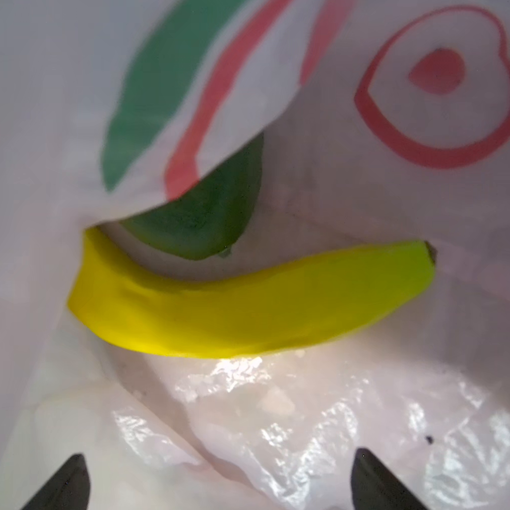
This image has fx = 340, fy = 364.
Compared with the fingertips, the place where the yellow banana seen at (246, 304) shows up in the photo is higher.
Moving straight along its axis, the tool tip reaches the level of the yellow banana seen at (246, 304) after 5.6 cm.
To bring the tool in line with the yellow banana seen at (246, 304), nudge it right.
